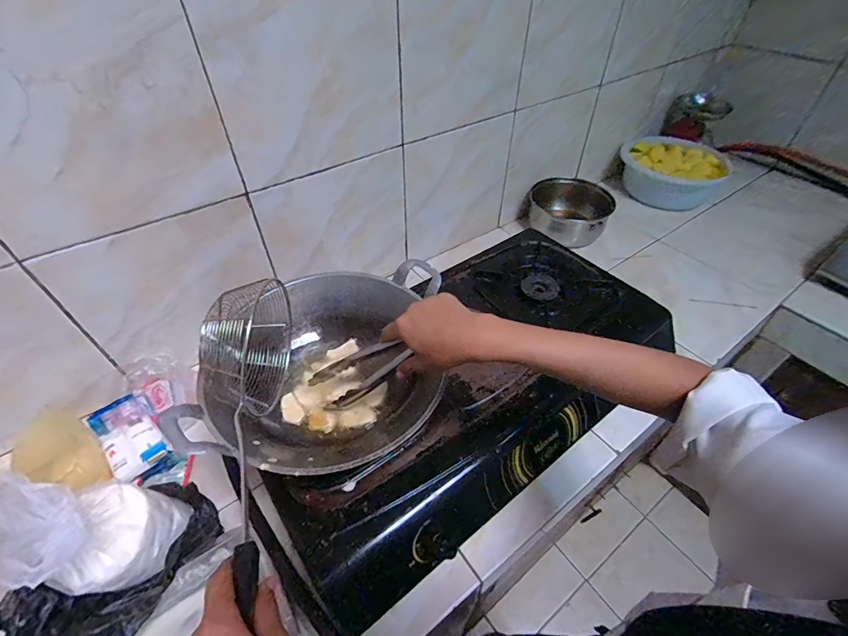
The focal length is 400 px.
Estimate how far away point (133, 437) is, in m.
0.623
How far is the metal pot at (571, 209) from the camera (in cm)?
107.0
